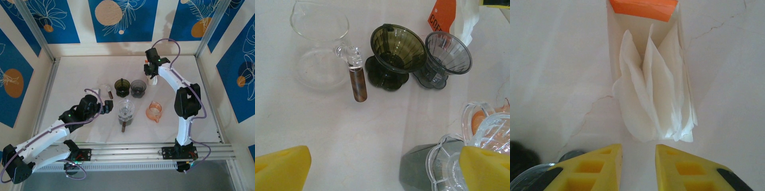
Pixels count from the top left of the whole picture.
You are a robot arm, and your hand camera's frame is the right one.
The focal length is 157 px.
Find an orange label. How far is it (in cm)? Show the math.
Pixel: (643, 8)
Edge pixels: (614, 10), (673, 10)
Span in pixels = 673 - 614 = 59 px
Actual span ≈ 4.5 cm
Depth = focal length × actual span / span in pixels = 157 × 4.5 / 59 = 12.0 cm
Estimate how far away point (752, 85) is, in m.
0.230
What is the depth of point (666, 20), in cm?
11.3
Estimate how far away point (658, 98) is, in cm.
12.6
